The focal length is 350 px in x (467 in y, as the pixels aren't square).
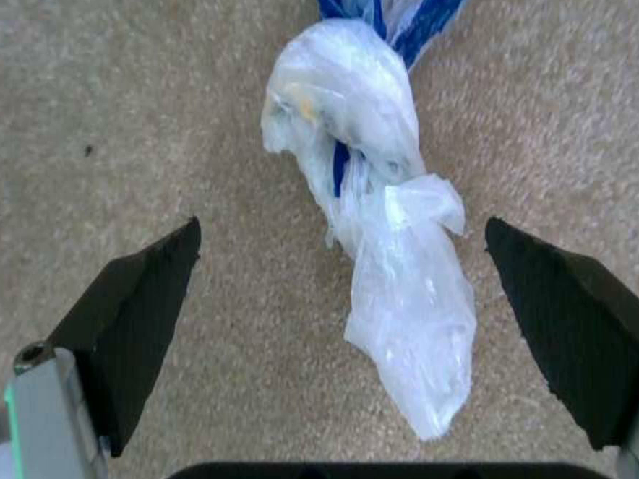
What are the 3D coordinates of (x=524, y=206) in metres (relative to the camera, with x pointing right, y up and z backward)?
(0.106, 0.013, -0.180)

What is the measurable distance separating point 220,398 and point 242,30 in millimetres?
142

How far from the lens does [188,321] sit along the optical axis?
0.589 feet

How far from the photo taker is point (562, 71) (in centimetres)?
17.7

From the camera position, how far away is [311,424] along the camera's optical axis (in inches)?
7.21

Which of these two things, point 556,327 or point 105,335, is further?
point 556,327

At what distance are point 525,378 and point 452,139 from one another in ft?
0.34

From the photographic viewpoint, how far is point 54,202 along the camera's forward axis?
176 mm

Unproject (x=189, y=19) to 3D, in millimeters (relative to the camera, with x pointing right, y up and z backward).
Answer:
(-66, 84, -174)

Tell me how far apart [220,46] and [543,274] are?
159 mm

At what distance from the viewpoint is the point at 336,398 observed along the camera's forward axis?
183 mm

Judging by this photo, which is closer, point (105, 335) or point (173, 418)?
point (105, 335)

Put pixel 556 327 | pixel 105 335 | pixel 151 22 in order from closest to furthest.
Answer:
pixel 105 335, pixel 556 327, pixel 151 22

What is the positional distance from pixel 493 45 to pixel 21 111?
242mm

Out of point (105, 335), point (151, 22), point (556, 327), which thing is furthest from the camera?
point (151, 22)

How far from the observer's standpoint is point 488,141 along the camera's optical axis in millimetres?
178

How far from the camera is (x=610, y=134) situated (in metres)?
0.18

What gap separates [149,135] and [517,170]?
189 mm

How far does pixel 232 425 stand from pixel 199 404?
0.02 meters

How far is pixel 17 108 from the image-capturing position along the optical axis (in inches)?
6.83

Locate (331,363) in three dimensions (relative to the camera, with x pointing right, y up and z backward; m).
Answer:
(0.006, -0.048, -0.182)

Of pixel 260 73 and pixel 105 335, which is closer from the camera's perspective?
pixel 105 335

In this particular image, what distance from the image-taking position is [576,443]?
0.609 ft
